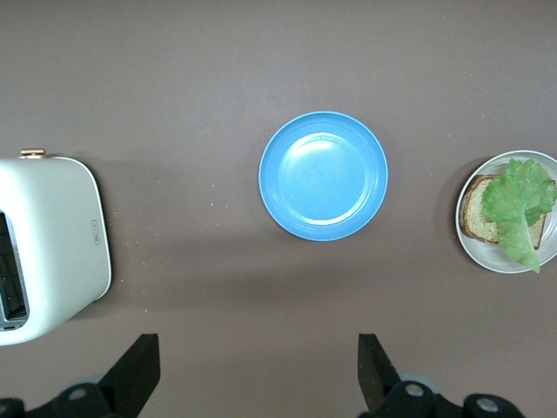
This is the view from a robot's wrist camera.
wrist-cam end effector alignment to the blue plate seen at (324, 171): right by 77 mm; up by 94 mm
gripper advance to level with the blue plate seen at (324, 171): 380 mm
